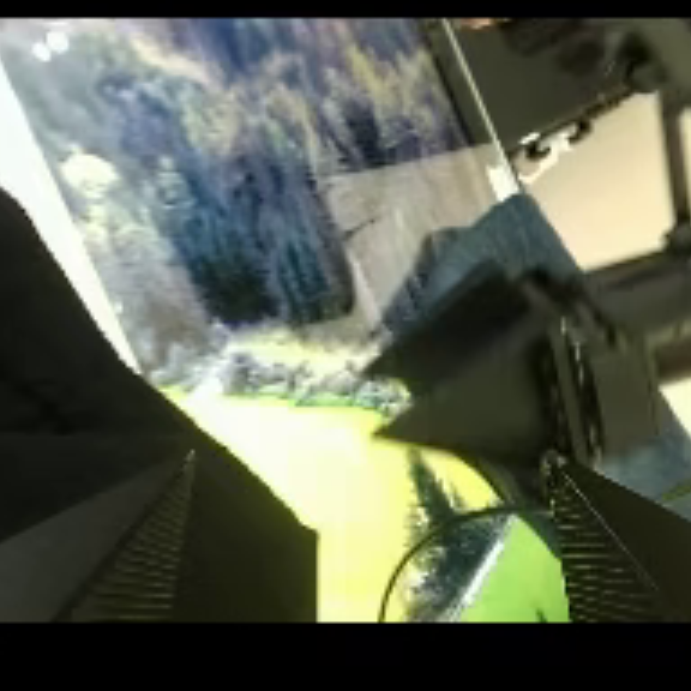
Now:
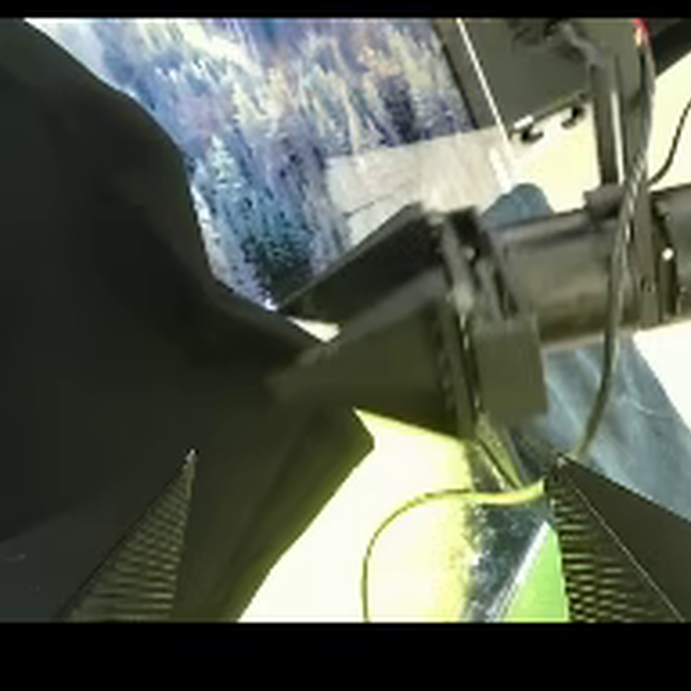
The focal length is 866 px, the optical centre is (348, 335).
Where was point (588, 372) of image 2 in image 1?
hidden
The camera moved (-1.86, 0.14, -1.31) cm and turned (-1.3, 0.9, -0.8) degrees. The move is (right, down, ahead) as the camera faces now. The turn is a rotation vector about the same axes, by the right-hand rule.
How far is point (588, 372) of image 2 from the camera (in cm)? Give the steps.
Match in image 1: hidden, so can't triangulate
Depth ≈ 71.5 cm
